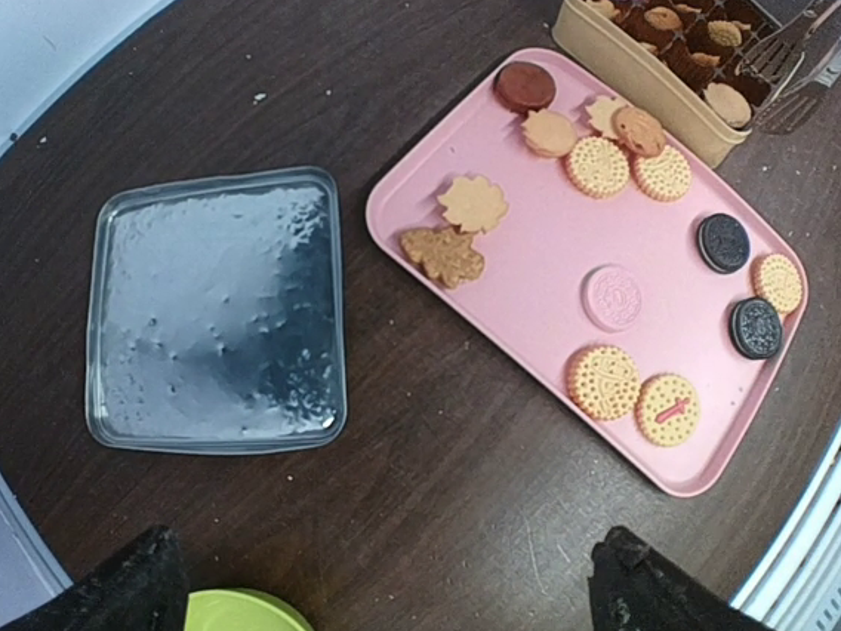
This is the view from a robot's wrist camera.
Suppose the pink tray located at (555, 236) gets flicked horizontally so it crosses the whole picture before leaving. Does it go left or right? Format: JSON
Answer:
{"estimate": "left"}
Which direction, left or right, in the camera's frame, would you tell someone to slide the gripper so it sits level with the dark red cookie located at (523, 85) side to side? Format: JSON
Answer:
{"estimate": "right"}
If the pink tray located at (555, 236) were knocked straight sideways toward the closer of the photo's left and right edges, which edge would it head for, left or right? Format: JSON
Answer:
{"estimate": "right"}
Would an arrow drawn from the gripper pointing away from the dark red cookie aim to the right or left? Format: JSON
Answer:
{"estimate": "left"}
